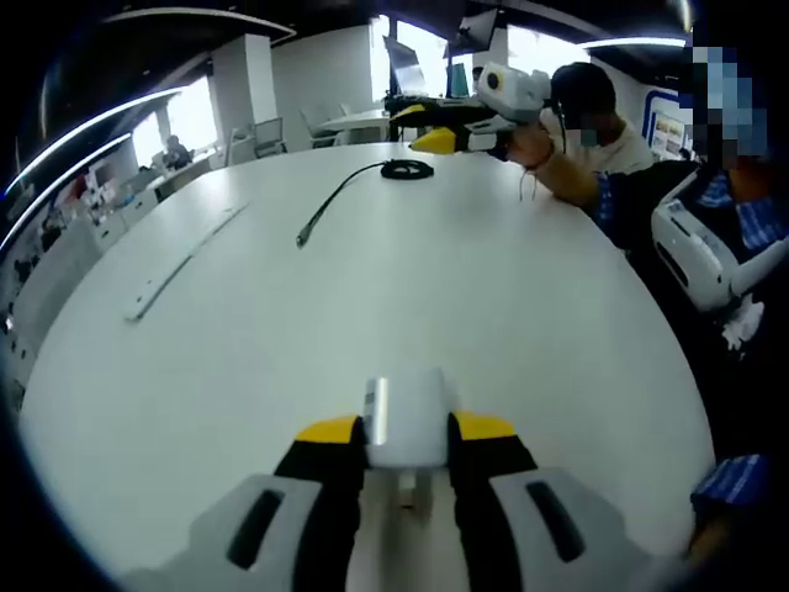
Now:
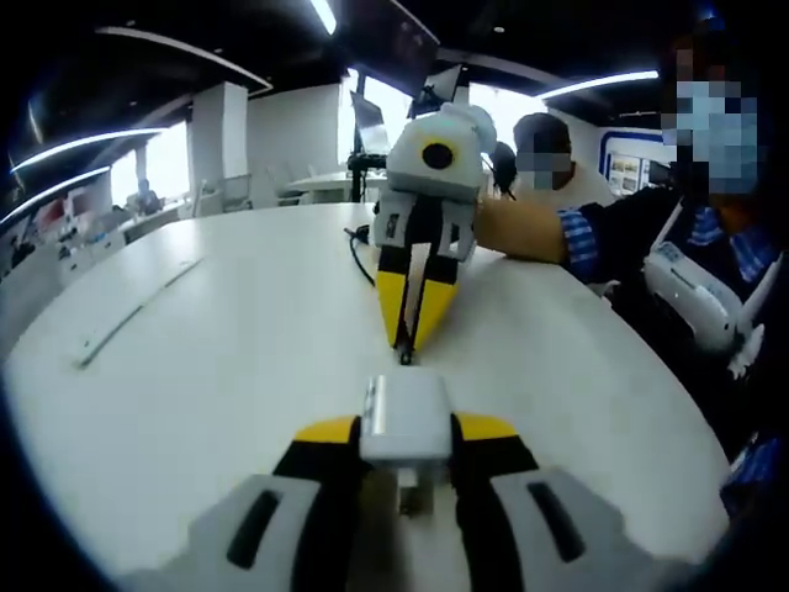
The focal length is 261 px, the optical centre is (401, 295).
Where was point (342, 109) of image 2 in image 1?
[373, 49]
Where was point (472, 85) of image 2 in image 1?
[511, 28]
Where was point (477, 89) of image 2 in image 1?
[517, 32]
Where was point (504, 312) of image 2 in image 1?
[529, 257]
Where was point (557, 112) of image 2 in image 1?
[601, 63]
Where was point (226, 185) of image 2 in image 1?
[257, 130]
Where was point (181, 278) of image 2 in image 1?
[227, 225]
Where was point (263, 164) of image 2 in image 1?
[294, 107]
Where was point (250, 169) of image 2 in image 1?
[281, 113]
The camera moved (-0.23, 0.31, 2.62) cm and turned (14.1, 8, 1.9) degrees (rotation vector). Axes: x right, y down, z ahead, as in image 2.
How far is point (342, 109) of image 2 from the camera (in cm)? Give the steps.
In image 1: (373, 49)
Lens distortion: too large to triangulate
Estimated depth ≈ 383.1 cm
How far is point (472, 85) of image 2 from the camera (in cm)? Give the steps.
In image 1: (511, 28)
Lens distortion: too large to triangulate
Estimated depth ≈ 366.4 cm
